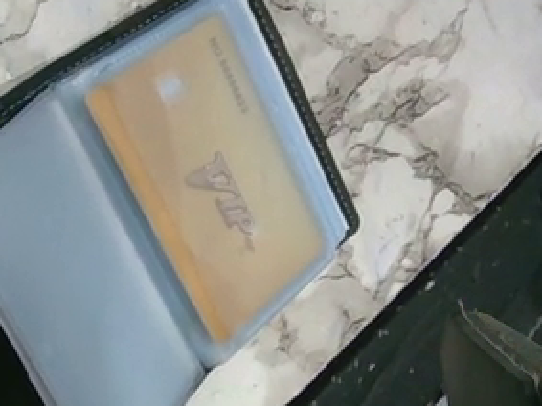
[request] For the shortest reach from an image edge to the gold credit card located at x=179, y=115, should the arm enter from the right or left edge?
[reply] left
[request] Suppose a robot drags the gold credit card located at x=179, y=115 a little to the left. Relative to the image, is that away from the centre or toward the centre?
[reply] away from the centre
